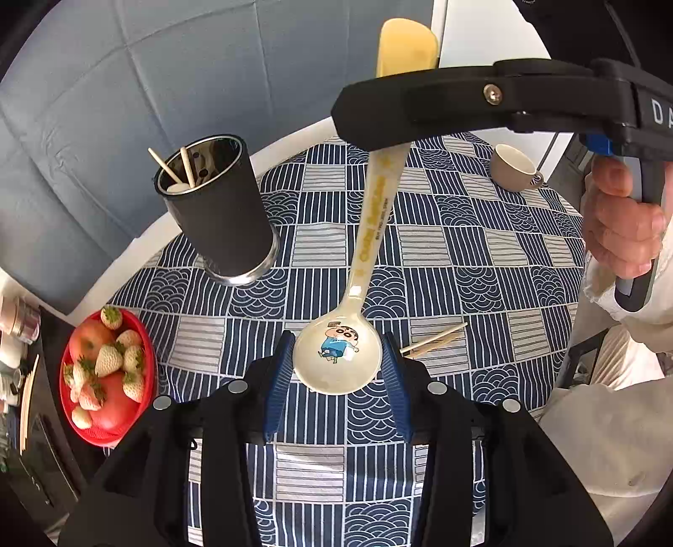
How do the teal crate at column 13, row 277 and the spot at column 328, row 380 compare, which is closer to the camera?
not visible
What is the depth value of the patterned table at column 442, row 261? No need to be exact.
34 centimetres
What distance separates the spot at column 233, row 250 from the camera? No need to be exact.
28 centimetres
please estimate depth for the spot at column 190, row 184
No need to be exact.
24 centimetres
